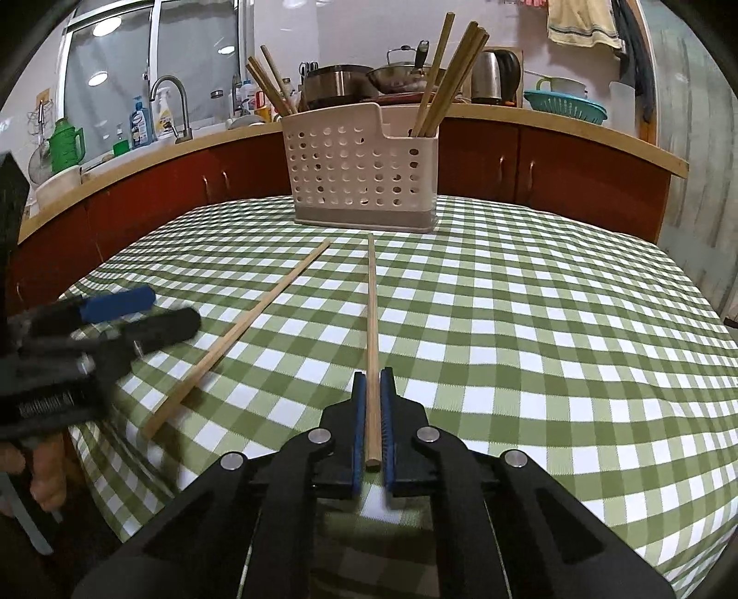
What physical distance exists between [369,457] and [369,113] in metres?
0.290

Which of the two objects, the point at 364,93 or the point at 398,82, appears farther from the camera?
the point at 364,93

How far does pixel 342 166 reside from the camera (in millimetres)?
285

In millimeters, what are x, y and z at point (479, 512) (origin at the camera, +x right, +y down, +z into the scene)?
(24, 45, 48)

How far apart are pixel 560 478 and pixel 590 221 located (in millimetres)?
619

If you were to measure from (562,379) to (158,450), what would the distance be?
0.217 metres

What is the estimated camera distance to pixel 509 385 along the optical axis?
5.03 inches

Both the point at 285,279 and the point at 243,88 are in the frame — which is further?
the point at 243,88

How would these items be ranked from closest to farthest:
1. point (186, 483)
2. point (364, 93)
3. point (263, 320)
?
point (186, 483) < point (263, 320) < point (364, 93)

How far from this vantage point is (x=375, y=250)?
267mm

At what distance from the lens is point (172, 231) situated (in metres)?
0.419

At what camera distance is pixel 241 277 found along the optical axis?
0.803ft

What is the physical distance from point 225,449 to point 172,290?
0.663 feet

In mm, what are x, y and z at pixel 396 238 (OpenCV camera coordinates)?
(27, -76, 290)

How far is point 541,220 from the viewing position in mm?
343

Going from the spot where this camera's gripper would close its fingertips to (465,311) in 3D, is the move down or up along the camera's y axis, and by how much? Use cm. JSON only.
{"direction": "up", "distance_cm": 3.6}

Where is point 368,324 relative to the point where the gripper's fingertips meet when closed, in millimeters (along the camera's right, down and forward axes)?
(-2, -29, 37)

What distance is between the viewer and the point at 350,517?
0.085m

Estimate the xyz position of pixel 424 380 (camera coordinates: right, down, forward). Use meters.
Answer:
(0.027, 0.035, 0.138)

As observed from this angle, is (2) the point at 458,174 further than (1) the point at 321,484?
Yes

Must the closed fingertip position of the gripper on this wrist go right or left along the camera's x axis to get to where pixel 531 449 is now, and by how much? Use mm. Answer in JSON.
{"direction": "right", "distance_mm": 69}

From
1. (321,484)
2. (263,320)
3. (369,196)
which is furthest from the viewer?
(369,196)

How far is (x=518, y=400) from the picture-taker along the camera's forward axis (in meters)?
0.121

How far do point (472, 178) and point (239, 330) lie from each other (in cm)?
64.6

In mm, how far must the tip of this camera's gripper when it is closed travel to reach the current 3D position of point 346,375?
21

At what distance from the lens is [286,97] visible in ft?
0.849

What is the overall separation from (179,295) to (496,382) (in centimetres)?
26.7
